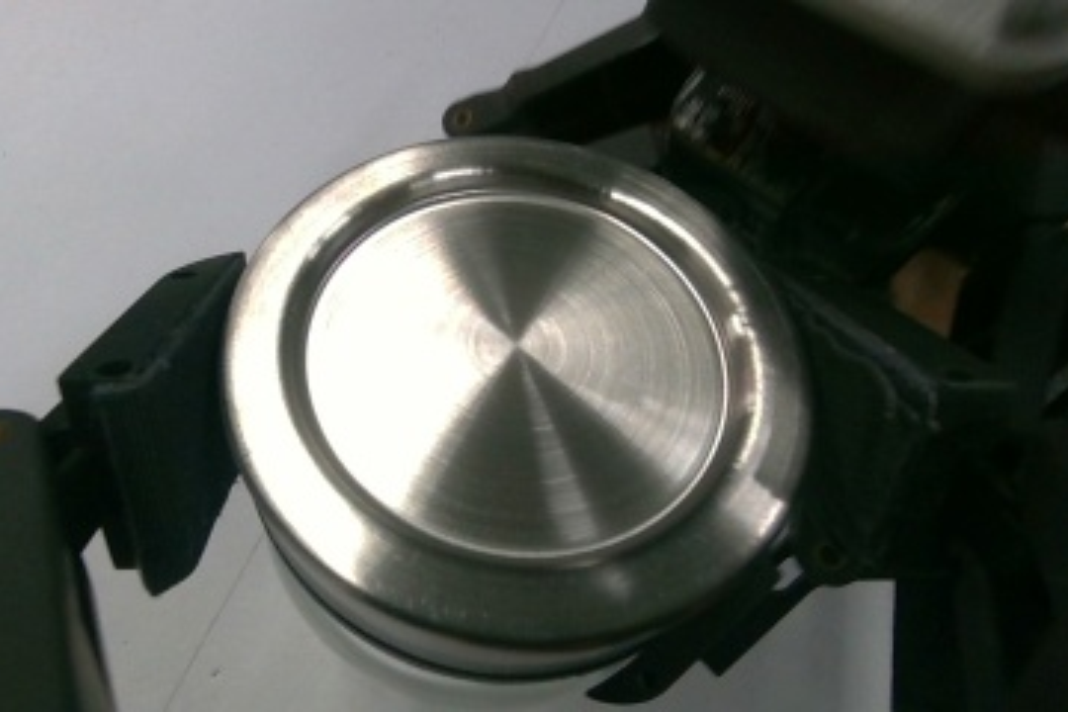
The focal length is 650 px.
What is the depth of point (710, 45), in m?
0.092
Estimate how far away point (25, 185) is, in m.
0.291
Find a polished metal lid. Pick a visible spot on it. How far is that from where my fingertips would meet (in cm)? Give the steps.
Where the fingertips would meet: at (485, 328), depth ≈ 10.8 cm
Polished metal lid: at (514, 378), depth ≈ 7.8 cm
Forward = object depth - fingertip depth = 7.8 - 10.8 = -3.0 cm
Right of the fingertips ≈ 0.2 cm
Down from the fingertips ≈ 0.7 cm
Distance = √(forward² + right² + down²) = √((-3.0)² + 0.2² + 0.7²) = 3.1 cm
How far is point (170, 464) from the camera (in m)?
0.075
